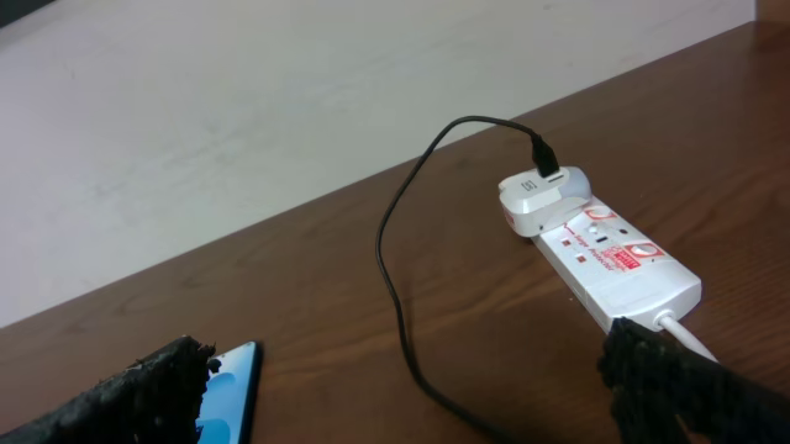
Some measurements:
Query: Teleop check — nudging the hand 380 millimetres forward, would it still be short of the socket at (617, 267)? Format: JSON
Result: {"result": false}
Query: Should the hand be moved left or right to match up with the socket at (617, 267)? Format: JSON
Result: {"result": "right"}
